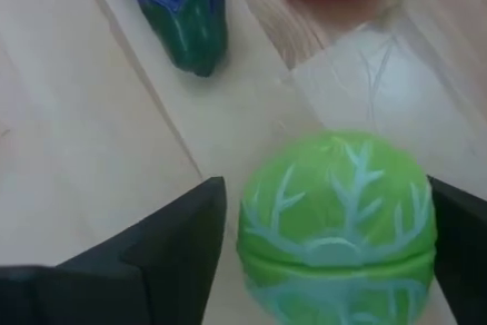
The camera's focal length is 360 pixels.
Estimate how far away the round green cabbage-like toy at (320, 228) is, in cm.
8.5
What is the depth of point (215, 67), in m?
0.128
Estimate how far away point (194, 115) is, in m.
0.127
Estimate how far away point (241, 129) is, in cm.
12.4
